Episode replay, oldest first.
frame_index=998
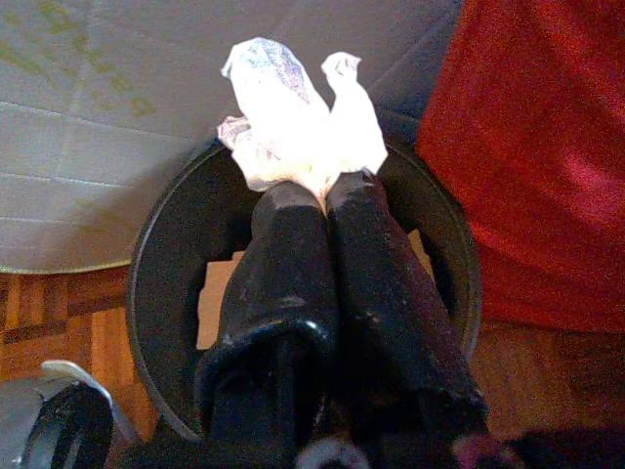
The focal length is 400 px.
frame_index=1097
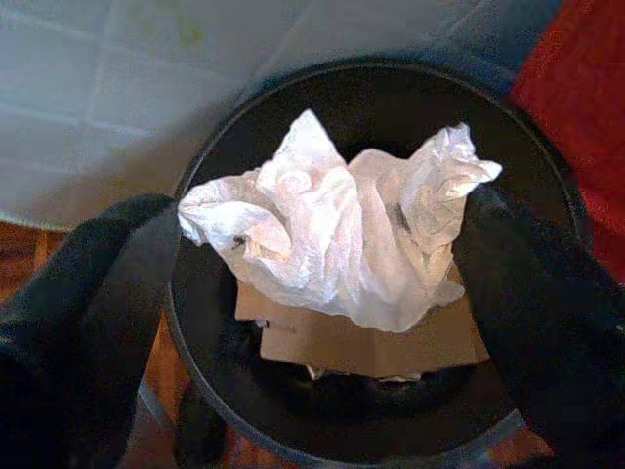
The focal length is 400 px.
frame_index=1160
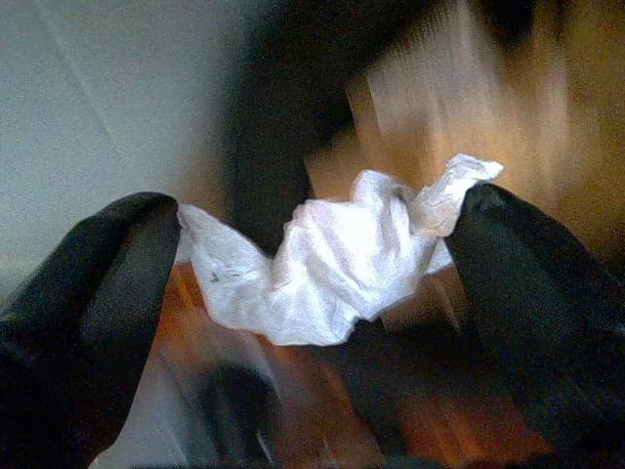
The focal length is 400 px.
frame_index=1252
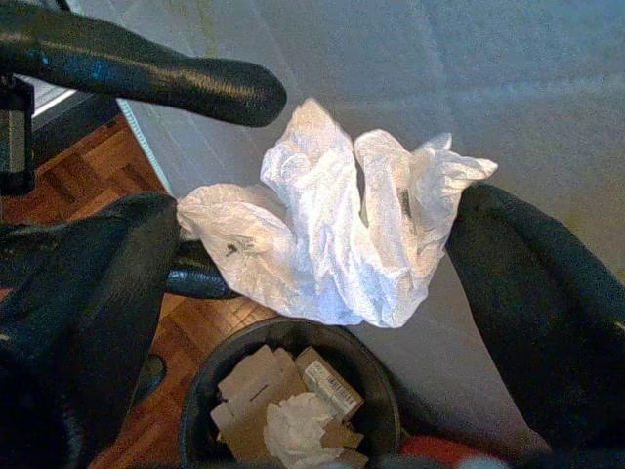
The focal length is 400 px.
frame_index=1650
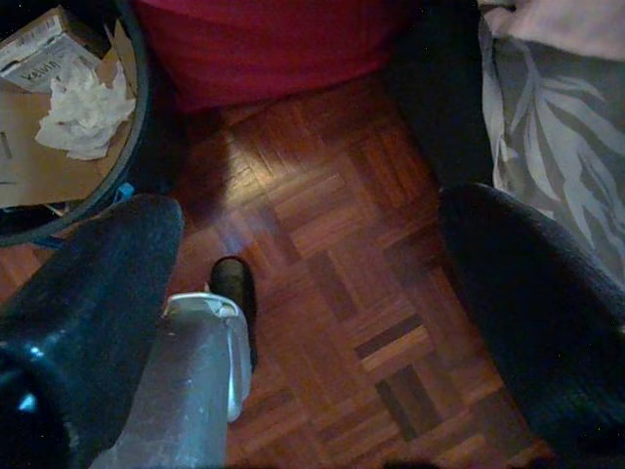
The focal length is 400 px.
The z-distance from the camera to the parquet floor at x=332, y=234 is 64.1cm.
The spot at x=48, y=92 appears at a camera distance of 48.1cm.
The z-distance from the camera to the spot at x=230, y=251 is 63.7cm.
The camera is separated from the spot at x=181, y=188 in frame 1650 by 62.8cm.
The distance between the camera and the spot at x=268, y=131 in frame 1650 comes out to 62.5cm.
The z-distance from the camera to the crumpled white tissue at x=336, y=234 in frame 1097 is 10.3cm.
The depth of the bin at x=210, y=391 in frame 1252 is 54.4cm.
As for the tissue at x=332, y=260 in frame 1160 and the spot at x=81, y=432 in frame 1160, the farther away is the tissue at x=332, y=260 in frame 1160.
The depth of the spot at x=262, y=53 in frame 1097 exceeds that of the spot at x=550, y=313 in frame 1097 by 22.6cm.
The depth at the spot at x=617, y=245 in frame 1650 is 34.8cm.
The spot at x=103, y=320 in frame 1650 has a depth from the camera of 6.1cm.
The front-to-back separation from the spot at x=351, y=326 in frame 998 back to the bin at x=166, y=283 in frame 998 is 32.3cm.
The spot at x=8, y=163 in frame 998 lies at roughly 33.7cm from the camera.
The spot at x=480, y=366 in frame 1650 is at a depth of 66.8cm.
